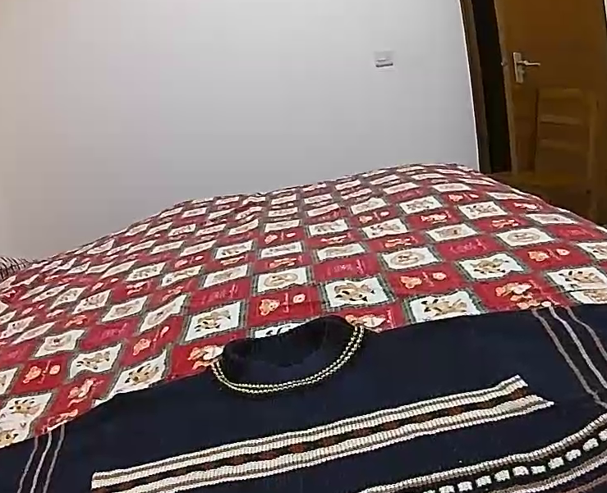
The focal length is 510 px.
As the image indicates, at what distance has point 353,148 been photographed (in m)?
2.429

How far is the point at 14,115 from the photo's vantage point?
208.8 centimetres

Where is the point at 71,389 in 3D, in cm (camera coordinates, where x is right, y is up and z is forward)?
(-31.1, -16.7, 59.8)

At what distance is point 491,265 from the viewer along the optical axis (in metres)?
0.656

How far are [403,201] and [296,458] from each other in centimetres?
78.6

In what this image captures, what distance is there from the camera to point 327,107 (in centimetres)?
236.7

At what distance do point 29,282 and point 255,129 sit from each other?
53.07 inches

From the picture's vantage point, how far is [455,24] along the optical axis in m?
2.342

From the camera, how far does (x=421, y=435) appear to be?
13.60 inches

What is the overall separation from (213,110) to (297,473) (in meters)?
2.149

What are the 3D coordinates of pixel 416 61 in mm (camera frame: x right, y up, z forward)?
(520, 953, 2375)

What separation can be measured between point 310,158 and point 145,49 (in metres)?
0.963

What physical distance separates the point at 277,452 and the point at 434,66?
238.8 centimetres

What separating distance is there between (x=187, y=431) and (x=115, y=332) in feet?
1.256

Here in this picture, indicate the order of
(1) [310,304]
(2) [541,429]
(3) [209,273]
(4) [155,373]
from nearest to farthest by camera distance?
(2) [541,429] < (4) [155,373] < (1) [310,304] < (3) [209,273]

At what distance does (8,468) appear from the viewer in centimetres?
42.7

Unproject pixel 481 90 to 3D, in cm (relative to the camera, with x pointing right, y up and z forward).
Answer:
(86.3, 84.3, 240.7)

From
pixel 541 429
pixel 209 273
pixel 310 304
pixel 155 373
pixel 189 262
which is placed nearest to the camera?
pixel 541 429

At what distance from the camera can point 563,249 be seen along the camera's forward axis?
66.7cm

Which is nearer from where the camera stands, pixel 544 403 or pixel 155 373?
pixel 544 403

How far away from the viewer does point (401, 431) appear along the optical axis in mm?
356

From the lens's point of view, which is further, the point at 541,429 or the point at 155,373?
the point at 155,373

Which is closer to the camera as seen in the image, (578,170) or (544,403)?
(544,403)
